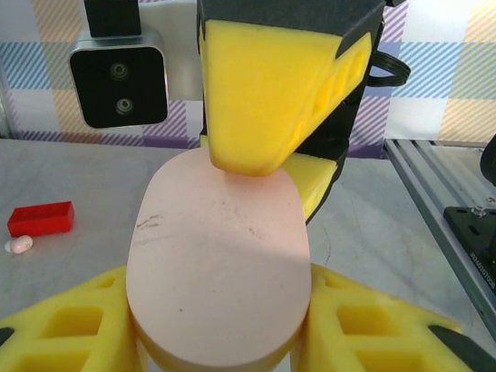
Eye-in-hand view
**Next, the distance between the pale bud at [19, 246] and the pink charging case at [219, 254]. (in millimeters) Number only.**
368

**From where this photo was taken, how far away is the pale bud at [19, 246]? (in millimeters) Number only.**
370

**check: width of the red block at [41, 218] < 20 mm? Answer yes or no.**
No

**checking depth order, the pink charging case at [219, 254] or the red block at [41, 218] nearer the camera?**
pink charging case

